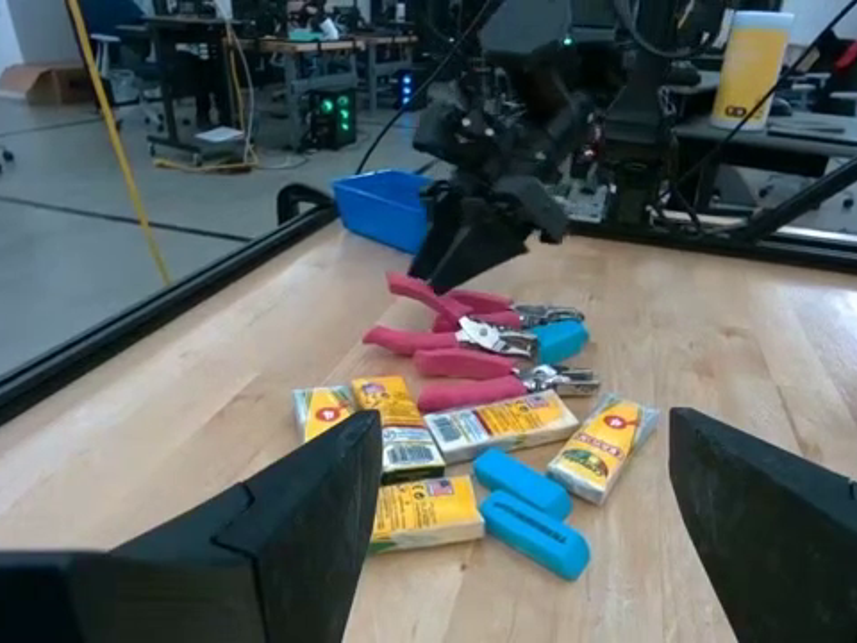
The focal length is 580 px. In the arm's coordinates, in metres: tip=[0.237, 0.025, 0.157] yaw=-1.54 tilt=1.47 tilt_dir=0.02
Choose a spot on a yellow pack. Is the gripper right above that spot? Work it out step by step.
Yellow pack: at (618, 425)
Going straight down, the gripper lands: below the picture
Gap right in the picture ≈ 0.092 m
Gap up in the picture ≈ 0.205 m
Picture right, in the arm's axes = (cos(yaw), sin(yaw)) = (cos(-1.54), sin(-1.54)) = (0.031, -1.000)
Picture up, in the arm's axes = (-sin(yaw), cos(yaw)) = (1.000, 0.031)
Move = gap right × picture right + gap up × picture up = 0.092 × (0.031, -1.000) + 0.205 × (1.000, 0.031) = (0.208, -0.086) m
Goal = tip + move = (0.237, 0.025) + (0.208, -0.086) = (0.445, -0.061) m
Distance to move = √(0.208² + (-0.086)²) = 0.225 m
Lined up (within 0.02 m)? 0.225 ≥ 0.02, so no
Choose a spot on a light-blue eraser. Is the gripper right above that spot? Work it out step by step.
Light-blue eraser: at (520, 526)
Going straight down, the gripper lands: below the picture
Gap right in the picture ≈ 0.026 m
Gap up in the picture ≈ 0.124 m
Picture right, in the arm's axes = (cos(yaw), sin(yaw)) = (cos(-1.54), sin(-1.54)) = (0.031, -1.000)
Picture up, in the arm's axes = (-sin(yaw), cos(yaw)) = (1.000, 0.031)
Move = gap right × picture right + gap up × picture up = 0.026 × (0.031, -1.000) + 0.124 × (1.000, 0.031) = (0.125, -0.022) m
Goal = tip + move = (0.237, 0.025) + (0.125, -0.022) = (0.362, 0.003) m
Distance to move = √(0.125² + (-0.022)²) = 0.127 m
Lined up (within 0.02 m)? 0.127 ≥ 0.02, so no
